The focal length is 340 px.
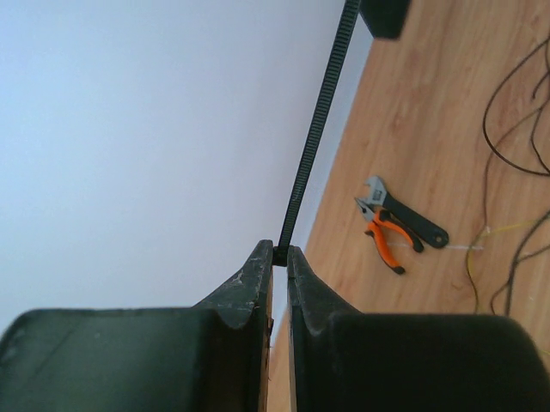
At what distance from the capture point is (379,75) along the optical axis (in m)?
0.64

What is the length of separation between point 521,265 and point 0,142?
0.68m

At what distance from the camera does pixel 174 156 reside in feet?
1.90

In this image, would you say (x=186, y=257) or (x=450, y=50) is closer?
(x=450, y=50)

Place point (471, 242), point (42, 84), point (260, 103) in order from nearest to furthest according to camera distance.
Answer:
point (471, 242)
point (42, 84)
point (260, 103)

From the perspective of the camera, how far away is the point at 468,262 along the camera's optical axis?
1.216 feet

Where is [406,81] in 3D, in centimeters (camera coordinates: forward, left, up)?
(56.3, -21.4, 21.5)

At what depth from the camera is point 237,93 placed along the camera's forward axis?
616mm

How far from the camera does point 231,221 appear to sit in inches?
24.88

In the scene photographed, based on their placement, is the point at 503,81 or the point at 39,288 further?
the point at 39,288

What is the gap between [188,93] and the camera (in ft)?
1.91

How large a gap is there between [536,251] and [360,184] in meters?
0.30

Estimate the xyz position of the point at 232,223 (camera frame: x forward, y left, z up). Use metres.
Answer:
(0.633, 0.090, -0.027)

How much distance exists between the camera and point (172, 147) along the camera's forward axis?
57.8 cm

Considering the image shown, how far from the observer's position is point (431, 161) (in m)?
0.46

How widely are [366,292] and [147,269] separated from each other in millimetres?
367

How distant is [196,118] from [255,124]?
0.363ft

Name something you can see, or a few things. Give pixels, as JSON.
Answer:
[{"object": "zip tie", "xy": [314, 128]}]
